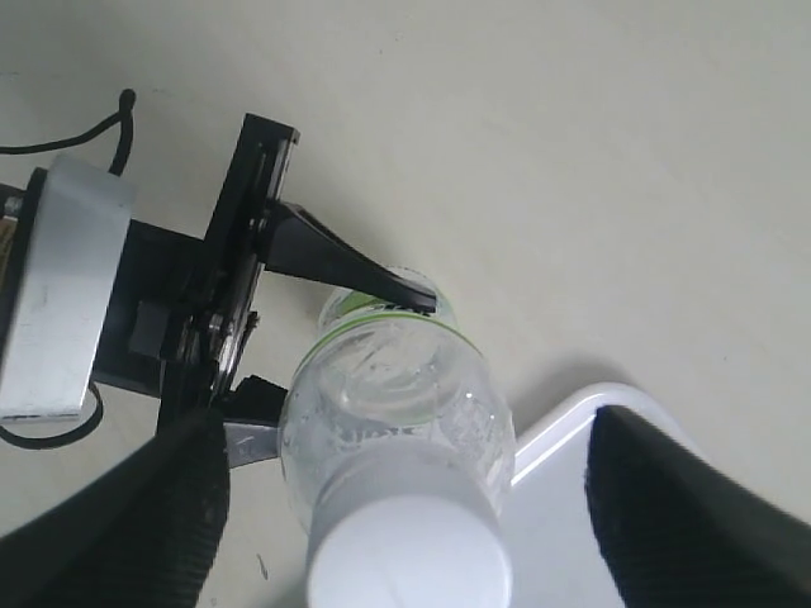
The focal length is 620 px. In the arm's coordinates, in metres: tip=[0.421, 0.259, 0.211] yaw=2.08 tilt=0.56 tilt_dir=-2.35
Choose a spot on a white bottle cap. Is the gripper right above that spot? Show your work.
White bottle cap: at (403, 535)
Going straight down, the gripper lands at: (417, 452)
Gap right in the image: about -0.002 m
Gap up in the image: about -0.015 m
Image right, in the arm's axes = (cos(yaw), sin(yaw)) = (cos(2.08), sin(2.08)) = (-0.487, 0.873)
Image up, in the arm's axes = (-sin(yaw), cos(yaw)) = (-0.873, -0.487)
Move = gap right * image right + gap up * image up = -0.002 * (-0.487, 0.873) + (-0.015) * (-0.873, -0.487) = (0.014, 0.006) m
Goal = tip + move = (0.421, 0.259) + (0.014, 0.006) = (0.435, 0.265) m
Distance to move = sqrt(0.014^2 + 0.006^2) = 0.015 m
Lined up (within 0.02 m)? 0.015 < 0.02, so yes
